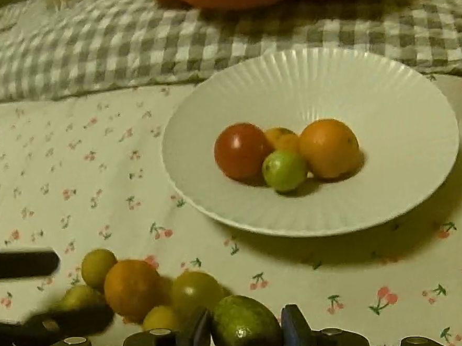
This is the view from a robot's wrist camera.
A person stands opposite the camera, facing it. Is 'reach left from the red fruit at <241, 151>' the right advice for getting the big orange fruit at <327, 148>?
Yes
Suppose the big orange fruit at <327, 148> and the dark green fruit at <245, 333> swapped positions. From the camera's view, which side of the dark green fruit at <245, 333> would the big orange fruit at <327, 148> sit on, right or left?
Left
Suppose the photo is turned upside down. Does the dark green fruit at <245, 333> end up nearer the bottom than the red fruit at <241, 151>?
No
If this photo were flipped horizontally, which side would the white plate at <429, 105> be on, left or right?
Left
